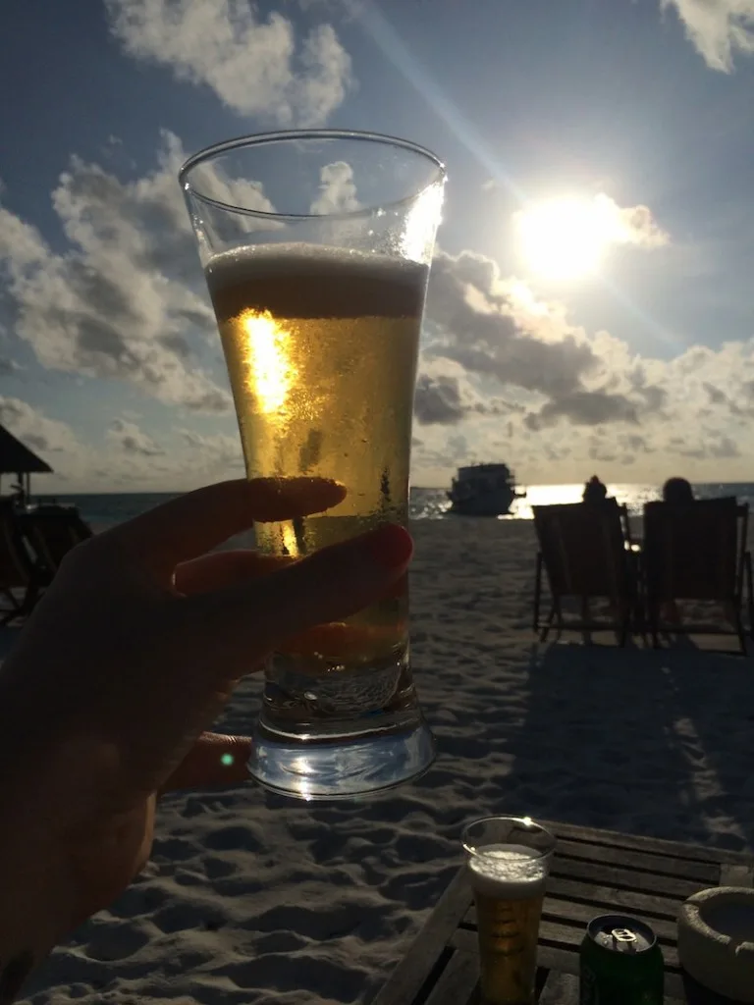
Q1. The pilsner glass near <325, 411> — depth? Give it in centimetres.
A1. 31.0 cm or so.

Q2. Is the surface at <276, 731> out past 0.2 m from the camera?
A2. Yes.

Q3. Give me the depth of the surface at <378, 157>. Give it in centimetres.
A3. About 33.1 cm from the camera.

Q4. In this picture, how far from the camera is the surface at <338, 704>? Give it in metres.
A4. The surface at <338, 704> sits about 0.303 m away.

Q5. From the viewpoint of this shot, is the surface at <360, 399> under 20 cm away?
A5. No.

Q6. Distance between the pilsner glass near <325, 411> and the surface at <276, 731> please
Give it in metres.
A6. approx 0.086 m

